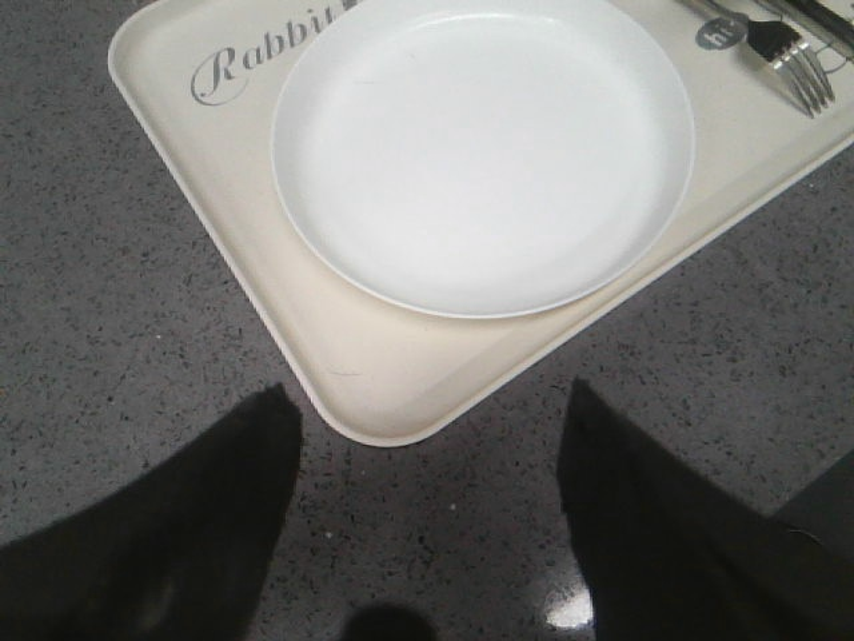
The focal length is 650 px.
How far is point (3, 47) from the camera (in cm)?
35.4
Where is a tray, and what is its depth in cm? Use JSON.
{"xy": [390, 373], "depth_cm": 26.4}
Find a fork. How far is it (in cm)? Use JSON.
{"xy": [771, 39], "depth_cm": 31.0}
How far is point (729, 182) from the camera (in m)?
0.29
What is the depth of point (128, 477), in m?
0.26
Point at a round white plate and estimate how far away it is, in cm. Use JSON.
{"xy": [482, 156], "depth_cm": 30.2}
